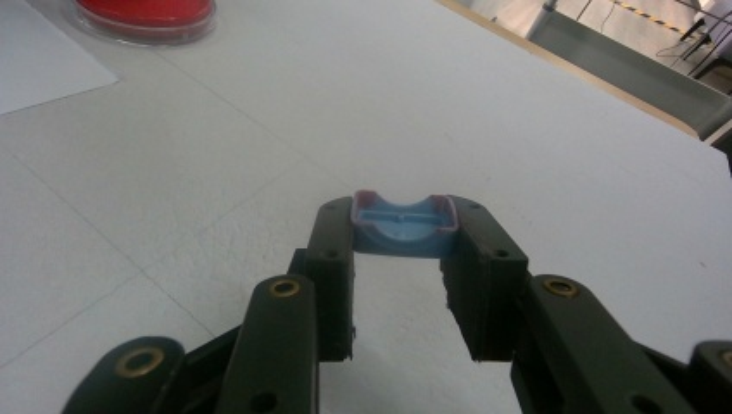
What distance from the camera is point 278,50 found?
25.3cm

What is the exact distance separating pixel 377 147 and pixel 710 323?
0.194 m

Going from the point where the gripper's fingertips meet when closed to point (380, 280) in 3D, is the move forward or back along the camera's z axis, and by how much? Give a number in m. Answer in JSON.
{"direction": "forward", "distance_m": 0.043}

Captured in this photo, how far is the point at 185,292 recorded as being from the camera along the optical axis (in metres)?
0.131

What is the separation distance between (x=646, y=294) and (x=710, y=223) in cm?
11.9

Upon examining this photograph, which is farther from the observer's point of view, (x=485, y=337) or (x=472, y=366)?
(x=472, y=366)

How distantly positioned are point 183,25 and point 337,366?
21.2cm

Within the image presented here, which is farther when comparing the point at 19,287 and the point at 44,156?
the point at 44,156

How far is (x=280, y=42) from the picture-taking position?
26.1 centimetres

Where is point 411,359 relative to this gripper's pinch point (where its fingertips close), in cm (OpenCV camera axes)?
(0.8, 4.7, 2.4)

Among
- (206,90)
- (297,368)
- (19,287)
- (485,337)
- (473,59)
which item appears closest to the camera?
(297,368)

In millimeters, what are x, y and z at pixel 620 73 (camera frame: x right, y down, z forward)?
(1016, -533, 1476)

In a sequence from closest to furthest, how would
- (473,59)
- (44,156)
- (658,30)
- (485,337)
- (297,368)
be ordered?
(297,368) < (485,337) < (44,156) < (473,59) < (658,30)

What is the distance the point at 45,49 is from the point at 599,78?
1794 mm

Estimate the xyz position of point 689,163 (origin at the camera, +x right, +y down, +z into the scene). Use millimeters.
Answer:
(277, -38, 317)

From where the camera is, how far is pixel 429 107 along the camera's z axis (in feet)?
0.844

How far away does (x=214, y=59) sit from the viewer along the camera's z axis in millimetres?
227

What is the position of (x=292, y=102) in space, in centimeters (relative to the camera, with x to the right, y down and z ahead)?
(-4.2, -6.2, 22.0)

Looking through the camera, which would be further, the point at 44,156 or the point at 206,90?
the point at 206,90

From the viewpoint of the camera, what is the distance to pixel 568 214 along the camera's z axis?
220mm

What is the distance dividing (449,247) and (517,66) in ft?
1.055

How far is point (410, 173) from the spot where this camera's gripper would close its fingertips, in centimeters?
9.9

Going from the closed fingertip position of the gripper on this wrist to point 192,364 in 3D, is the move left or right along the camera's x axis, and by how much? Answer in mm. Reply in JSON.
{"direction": "left", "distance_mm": 37}

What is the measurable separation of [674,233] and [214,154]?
0.278 m

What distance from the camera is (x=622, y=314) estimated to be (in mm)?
177

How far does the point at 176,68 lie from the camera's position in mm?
212

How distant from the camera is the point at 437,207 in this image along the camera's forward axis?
9.6 centimetres
